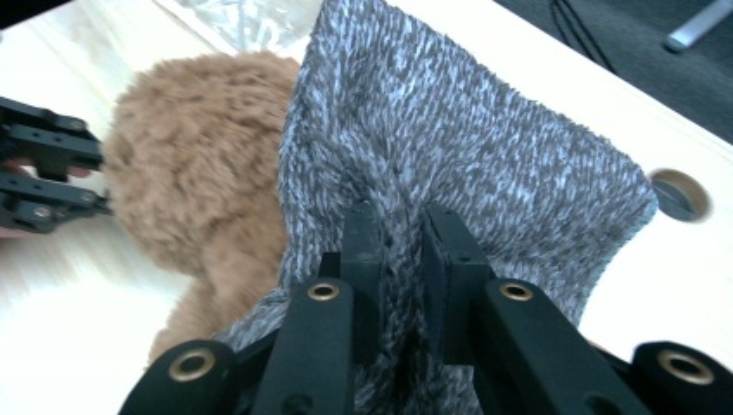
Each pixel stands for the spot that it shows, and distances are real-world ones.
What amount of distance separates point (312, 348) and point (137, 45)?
41.4 cm

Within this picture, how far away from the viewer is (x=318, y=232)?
0.102m

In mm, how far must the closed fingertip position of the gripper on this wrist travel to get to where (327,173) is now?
27

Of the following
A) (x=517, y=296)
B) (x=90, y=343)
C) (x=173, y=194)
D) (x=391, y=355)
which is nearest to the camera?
(x=517, y=296)

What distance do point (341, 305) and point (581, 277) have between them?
10.4 centimetres

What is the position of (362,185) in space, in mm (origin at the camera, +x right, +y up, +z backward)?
(-1, 6, -102)

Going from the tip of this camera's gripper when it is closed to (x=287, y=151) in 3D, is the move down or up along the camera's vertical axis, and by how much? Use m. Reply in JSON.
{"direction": "up", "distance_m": 0.022}

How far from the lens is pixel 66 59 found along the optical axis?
35.3 cm

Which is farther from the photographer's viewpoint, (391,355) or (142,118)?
(142,118)

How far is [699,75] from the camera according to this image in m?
1.261

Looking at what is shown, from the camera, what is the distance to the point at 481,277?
0.247 ft

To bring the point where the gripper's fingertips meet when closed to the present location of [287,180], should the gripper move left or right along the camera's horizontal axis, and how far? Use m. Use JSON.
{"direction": "left", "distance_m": 0.030}

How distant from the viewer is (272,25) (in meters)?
0.381

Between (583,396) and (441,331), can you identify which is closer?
(583,396)

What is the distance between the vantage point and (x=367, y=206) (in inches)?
3.87

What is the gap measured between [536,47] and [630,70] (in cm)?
118.5

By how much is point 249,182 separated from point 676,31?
5.609 ft

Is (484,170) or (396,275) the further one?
(484,170)

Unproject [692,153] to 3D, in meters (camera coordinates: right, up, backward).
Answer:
(0.285, 0.047, -0.325)

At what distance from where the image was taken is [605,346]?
0.815 feet

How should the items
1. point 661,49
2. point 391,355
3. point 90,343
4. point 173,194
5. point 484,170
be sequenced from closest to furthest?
point 391,355 → point 484,170 → point 173,194 → point 90,343 → point 661,49

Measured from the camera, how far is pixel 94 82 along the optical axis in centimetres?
34.0

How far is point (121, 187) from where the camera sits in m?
0.176

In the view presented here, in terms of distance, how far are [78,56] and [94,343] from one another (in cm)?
27.6

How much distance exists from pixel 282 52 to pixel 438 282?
13.44 inches

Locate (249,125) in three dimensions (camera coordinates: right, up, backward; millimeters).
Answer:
(-52, 36, -167)

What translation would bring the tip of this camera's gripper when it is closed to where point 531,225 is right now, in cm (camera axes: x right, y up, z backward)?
(4.5, 0.1, -0.8)
